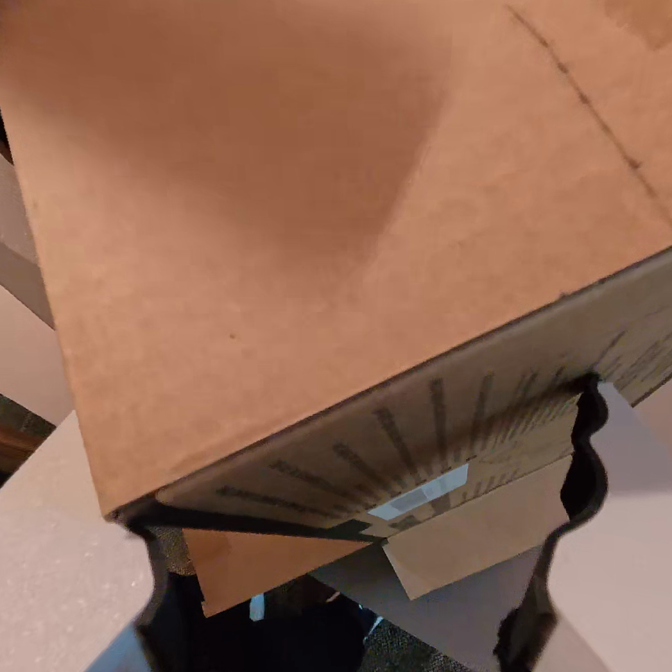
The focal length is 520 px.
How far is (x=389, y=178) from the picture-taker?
0.279ft

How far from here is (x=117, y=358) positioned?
0.083 m

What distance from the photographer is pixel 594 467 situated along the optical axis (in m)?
0.090

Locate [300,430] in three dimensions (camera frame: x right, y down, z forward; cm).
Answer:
(-0.5, 1.5, 7.4)

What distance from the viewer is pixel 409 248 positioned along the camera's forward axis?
0.079 metres

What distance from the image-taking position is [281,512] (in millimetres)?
113

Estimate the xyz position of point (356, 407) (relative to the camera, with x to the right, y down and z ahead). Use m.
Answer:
(0.003, 0.011, 0.074)

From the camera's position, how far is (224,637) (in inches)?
22.41

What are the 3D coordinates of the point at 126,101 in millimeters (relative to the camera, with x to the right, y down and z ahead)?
(-38, -41, 104)

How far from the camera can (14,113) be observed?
0.109 metres

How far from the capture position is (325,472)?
9.7cm

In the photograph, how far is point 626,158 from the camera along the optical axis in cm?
7.7
